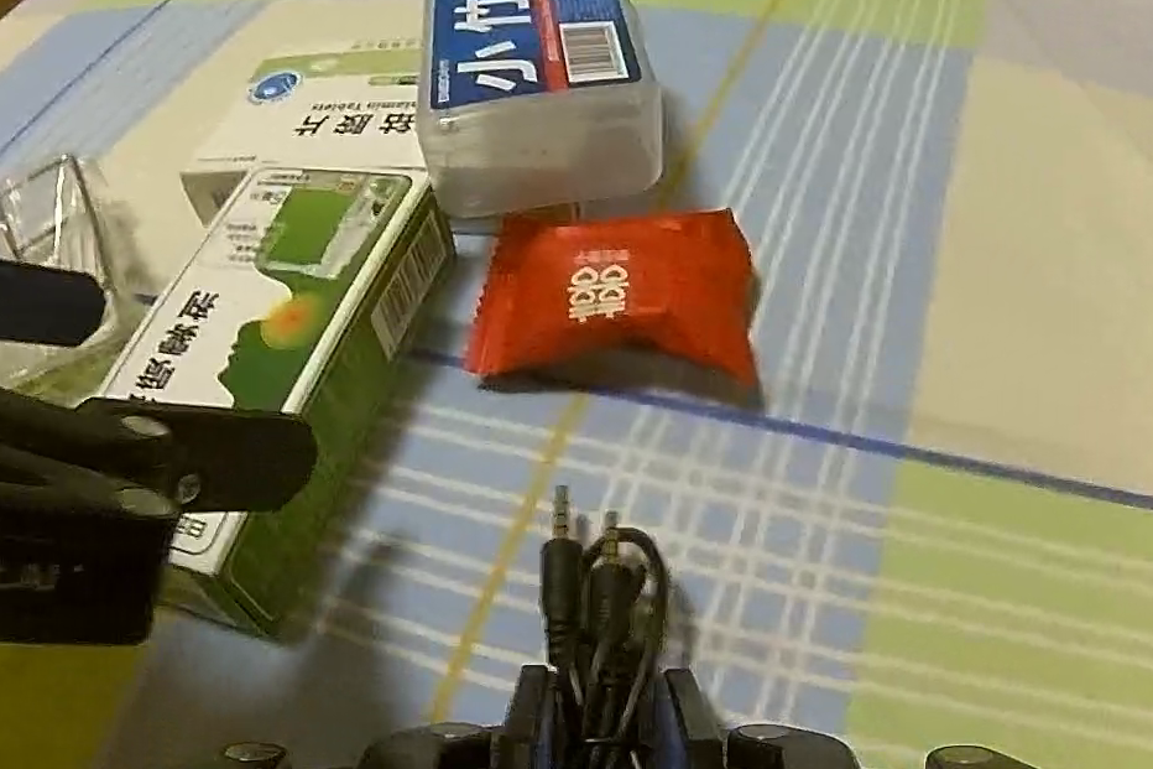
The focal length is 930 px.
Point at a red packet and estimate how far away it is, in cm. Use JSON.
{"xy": [667, 280], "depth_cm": 20.5}
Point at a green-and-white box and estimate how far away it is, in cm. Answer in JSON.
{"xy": [302, 291], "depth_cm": 20.1}
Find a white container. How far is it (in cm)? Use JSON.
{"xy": [543, 100], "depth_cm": 19.3}
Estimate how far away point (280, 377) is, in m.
0.188
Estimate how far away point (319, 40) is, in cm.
32.7
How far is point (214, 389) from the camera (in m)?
0.188
